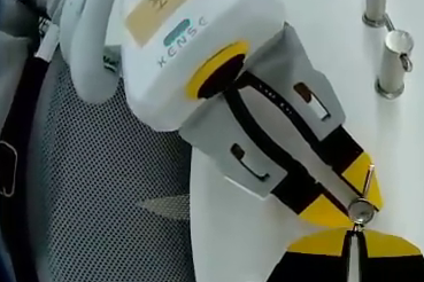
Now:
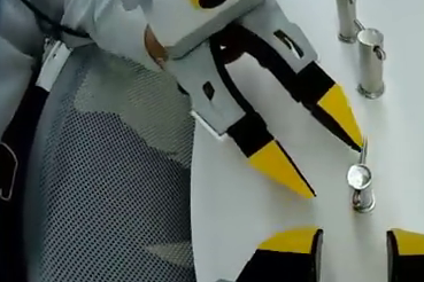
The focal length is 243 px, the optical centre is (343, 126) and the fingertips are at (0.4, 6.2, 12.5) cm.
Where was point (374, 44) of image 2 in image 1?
[401, 51]
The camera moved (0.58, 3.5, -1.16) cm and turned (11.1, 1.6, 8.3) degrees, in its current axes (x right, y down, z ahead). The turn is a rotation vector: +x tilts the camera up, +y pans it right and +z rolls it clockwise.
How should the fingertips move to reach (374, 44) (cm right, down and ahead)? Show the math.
Same point in image 1: (401, 51)
Lens distortion: small
Without the rotation = (401, 51) rotated by (-11.1, -1.6, -8.3) degrees = (384, 94)
Disparity in y = 94 - 44 = 50 px
Pixels from centre = 94 - 126 = -32 px
Depth = (focal length * move down - pixels from centre * move ahead) / disparity = (243 * 3.5 - (-32) * (-1.16)) / 50 = (850.5 - 37.12) / 50 = 813.38 / 50 = 16.3 cm
Right of the camera ~ 2.1 cm
Down from the camera ~ -5.8 cm
Offset = (right, down, depth) - fingertips = (2.1, -5.8, 16.3) - (0.4, 6.2, 12.5) = (1.7, -12.0, 3.8) cm
Between the fingers? no
